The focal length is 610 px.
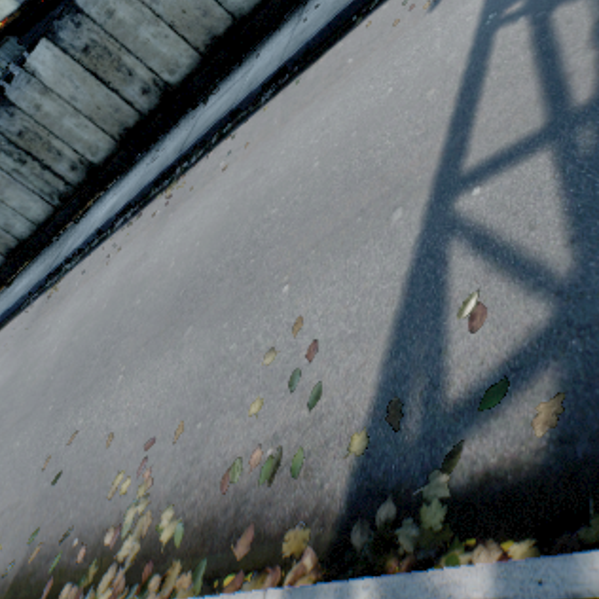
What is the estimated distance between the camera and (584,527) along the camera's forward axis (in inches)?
85.8

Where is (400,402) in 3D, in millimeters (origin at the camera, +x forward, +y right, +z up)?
(3168, 504, -491)

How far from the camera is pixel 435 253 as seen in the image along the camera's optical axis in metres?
3.65

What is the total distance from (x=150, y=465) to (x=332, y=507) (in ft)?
7.19

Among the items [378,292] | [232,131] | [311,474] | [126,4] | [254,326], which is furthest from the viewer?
[126,4]

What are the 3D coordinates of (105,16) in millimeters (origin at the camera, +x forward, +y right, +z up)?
(12181, -4195, 6108)

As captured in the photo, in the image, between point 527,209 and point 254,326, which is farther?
point 254,326

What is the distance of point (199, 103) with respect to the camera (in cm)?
1296

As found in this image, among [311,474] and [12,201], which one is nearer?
[311,474]

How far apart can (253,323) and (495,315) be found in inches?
93.4

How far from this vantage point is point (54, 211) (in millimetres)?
17401

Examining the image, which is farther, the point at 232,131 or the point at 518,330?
the point at 232,131

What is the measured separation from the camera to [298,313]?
449cm

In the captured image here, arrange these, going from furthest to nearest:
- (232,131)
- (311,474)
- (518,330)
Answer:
(232,131)
(311,474)
(518,330)

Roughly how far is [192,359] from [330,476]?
2.49 meters

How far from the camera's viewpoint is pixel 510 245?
10.4 feet

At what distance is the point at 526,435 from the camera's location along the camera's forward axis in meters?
2.53

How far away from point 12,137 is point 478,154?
14917 mm

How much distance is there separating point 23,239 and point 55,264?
523 centimetres

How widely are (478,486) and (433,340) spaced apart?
85cm

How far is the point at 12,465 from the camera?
7735mm

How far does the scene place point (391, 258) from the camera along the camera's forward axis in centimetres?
397

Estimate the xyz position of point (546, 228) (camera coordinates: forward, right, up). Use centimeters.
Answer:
(305, 124, 37)
